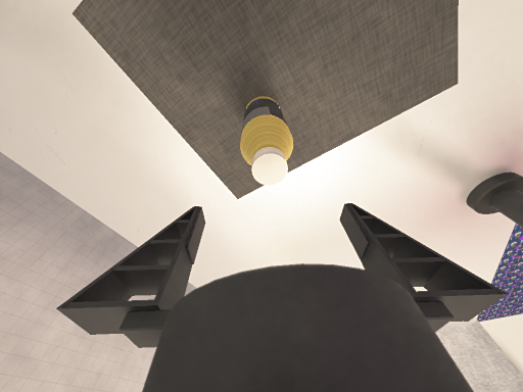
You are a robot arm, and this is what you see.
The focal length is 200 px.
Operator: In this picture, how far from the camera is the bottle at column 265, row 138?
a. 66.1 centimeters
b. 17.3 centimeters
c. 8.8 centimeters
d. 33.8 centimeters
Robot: b. 17.3 centimeters
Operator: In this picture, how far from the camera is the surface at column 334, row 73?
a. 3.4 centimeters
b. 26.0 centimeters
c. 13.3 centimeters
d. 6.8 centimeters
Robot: b. 26.0 centimeters
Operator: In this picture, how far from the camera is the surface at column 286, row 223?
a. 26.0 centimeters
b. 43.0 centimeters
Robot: b. 43.0 centimeters
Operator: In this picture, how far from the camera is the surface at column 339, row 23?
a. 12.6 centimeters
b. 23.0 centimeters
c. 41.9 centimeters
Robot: b. 23.0 centimeters
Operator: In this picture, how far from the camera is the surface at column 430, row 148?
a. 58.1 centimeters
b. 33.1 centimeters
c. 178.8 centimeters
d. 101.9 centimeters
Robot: b. 33.1 centimeters
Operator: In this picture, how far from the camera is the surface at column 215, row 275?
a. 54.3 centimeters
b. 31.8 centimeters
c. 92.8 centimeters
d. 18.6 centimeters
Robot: a. 54.3 centimeters
